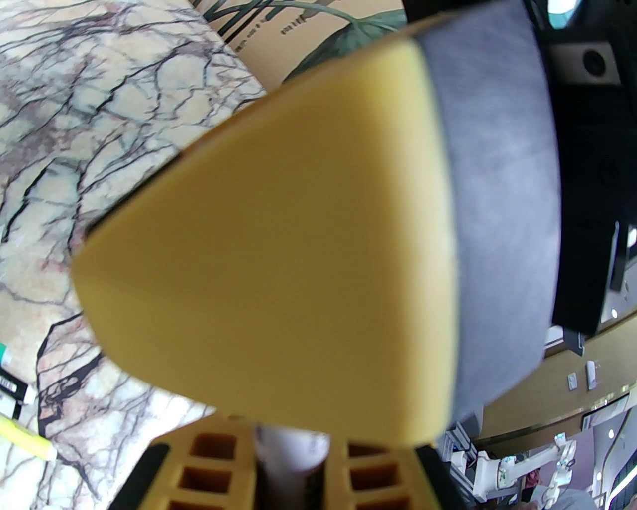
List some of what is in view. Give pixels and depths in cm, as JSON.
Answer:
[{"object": "white barrel", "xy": [291, 441], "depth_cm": 5.0}]

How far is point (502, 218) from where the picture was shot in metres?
0.026

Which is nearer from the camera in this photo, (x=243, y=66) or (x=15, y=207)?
(x=15, y=207)

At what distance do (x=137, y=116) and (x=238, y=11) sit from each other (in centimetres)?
38.6

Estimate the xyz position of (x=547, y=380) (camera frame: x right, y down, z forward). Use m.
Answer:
(2.484, 1.314, 2.199)

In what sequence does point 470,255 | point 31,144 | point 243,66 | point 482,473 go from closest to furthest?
point 470,255 < point 31,144 < point 243,66 < point 482,473

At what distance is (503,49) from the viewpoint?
0.93 inches

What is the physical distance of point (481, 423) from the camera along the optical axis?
7.436ft

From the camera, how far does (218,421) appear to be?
0.234 ft

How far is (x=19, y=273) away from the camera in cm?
18.0

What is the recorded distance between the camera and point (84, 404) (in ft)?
0.600

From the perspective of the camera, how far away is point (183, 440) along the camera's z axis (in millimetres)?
62

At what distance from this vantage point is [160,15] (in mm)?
410

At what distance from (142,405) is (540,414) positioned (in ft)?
11.105

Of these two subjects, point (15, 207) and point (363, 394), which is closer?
point (363, 394)

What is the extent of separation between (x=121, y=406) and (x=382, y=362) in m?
0.251

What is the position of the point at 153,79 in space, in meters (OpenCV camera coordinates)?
(-0.173, -0.208, 0.354)

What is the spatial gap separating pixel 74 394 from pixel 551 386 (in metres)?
3.518
